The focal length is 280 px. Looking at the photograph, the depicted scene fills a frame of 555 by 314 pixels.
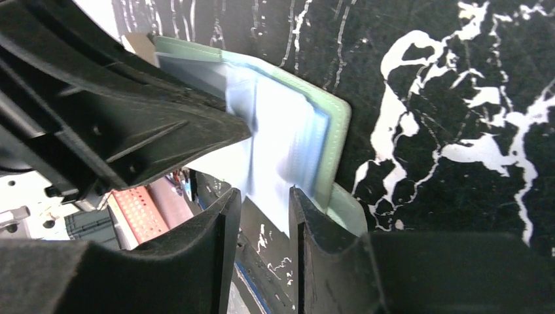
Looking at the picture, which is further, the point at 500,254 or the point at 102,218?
the point at 102,218

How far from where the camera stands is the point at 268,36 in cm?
15.5

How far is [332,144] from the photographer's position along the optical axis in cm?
13.6

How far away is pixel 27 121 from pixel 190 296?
0.390 ft

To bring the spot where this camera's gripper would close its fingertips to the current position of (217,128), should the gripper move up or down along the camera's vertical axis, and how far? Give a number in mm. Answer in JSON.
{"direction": "up", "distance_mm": 35}

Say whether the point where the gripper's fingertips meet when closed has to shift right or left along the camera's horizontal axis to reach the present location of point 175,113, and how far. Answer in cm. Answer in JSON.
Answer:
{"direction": "left", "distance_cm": 4.7}

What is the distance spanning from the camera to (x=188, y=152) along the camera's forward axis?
0.17 m

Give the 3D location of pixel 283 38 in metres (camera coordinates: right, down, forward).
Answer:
(0.003, -0.063, 0.145)

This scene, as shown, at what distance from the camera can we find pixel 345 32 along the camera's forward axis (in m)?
0.11

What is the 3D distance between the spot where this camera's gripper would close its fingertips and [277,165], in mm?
27

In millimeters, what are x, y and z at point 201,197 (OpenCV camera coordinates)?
(-102, 50, 382)

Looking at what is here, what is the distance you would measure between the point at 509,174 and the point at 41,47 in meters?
0.18

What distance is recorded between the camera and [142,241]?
2.283 feet

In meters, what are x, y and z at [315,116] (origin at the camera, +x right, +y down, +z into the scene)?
(0.018, -0.021, 0.137)

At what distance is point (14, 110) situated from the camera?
0.12 metres

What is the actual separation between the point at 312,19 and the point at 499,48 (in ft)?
0.24

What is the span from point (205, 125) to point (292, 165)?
5.4 centimetres

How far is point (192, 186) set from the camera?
38.9 cm

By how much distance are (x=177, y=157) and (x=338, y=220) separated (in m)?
0.10

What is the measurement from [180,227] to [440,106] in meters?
0.09

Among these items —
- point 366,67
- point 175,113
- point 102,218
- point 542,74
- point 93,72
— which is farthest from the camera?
point 102,218

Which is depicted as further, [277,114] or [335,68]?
[277,114]

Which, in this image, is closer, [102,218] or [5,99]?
[5,99]

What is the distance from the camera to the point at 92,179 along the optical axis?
0.519 ft

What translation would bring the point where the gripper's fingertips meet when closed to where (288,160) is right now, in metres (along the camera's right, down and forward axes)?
(0.014, -0.017, 0.011)

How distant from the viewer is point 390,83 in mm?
104

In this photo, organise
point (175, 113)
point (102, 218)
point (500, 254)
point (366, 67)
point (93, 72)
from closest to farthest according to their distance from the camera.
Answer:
point (500, 254), point (366, 67), point (93, 72), point (175, 113), point (102, 218)
